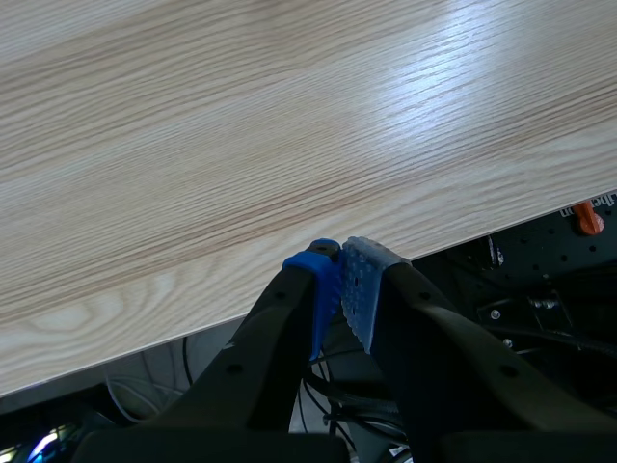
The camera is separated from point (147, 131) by 22.1 cm.
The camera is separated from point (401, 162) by 20.0 cm.
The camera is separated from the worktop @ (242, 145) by 21.2 cm.
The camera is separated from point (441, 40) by 20.8 cm.
